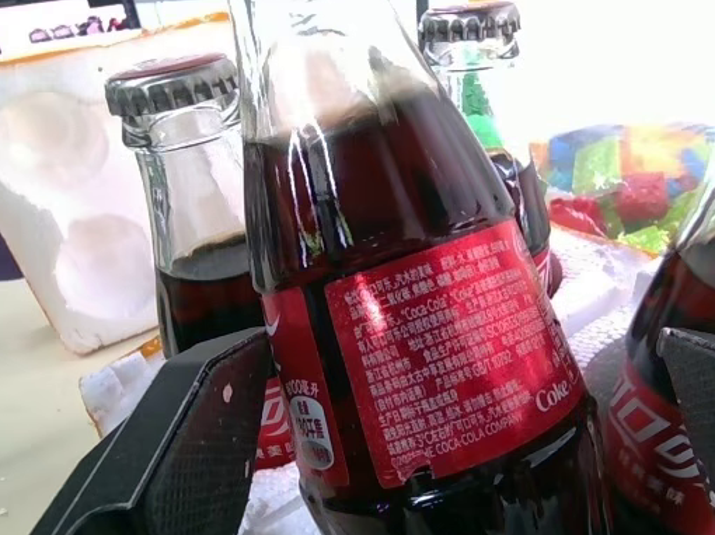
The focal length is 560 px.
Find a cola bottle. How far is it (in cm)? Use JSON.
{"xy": [443, 408], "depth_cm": 7.8}
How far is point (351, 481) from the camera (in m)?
0.082
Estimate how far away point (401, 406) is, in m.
0.079
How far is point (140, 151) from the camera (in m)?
0.139
